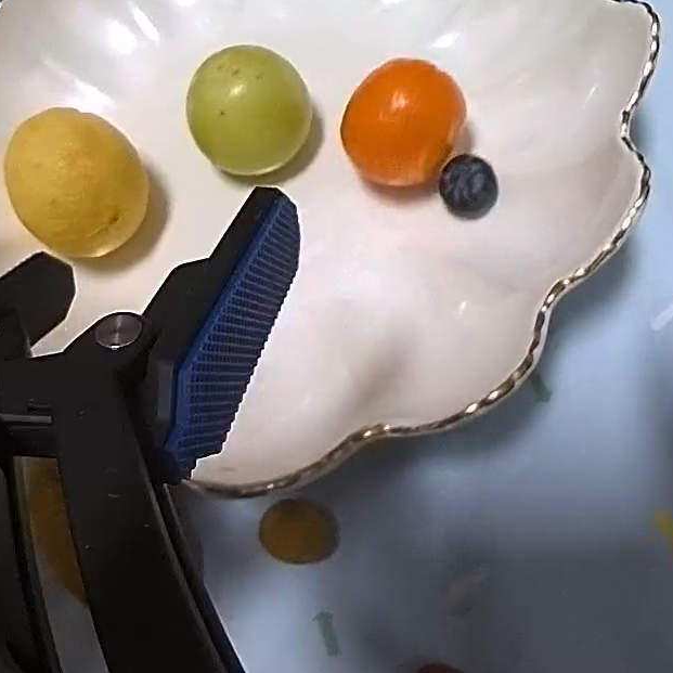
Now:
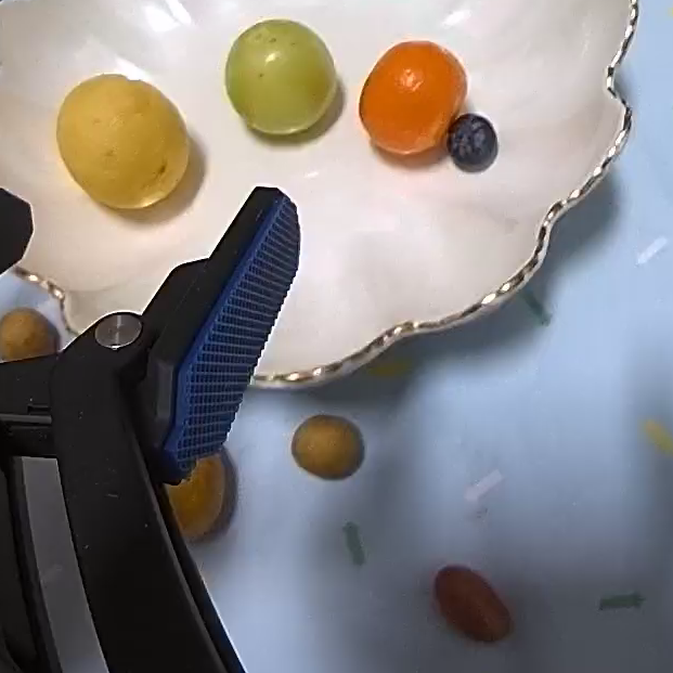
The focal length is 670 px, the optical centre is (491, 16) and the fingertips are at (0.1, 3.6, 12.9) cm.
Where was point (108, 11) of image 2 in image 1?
[67, 30]
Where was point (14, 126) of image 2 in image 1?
out of view
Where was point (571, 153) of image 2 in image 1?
[579, 211]
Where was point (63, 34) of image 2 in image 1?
[16, 57]
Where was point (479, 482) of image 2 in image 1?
[464, 578]
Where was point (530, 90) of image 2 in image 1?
[533, 129]
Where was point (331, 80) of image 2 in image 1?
[305, 114]
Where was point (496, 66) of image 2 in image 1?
[495, 98]
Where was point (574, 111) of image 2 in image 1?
[584, 156]
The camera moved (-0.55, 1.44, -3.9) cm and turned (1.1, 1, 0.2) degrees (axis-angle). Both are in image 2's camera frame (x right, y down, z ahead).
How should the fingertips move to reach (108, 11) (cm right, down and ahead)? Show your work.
Match in image 1: (67, 30)
Lens distortion: too large to triangulate
Estimated depth ≈ 30.0 cm
Right of the camera ≈ -19.4 cm
Down from the camera ≈ -0.2 cm
From the fingertips = (right, down, depth) - fingertips = (-19.4, -0.2, 30.0) - (0.1, 3.6, 12.9) = (-19.5, -3.8, 17.1) cm
Between the fingers? no
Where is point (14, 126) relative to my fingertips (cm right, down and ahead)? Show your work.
Match in image 1: out of view, so can't triangulate
Estimated depth ≈ 22.8 cm
Right of the camera ≈ -20.2 cm
Down from the camera ≈ 4.7 cm
From the fingertips = (right, down, depth) - fingertips = (-20.2, 4.7, 22.8) - (0.1, 3.6, 12.9) = (-20.3, 1.1, 9.9) cm
Between the fingers? no
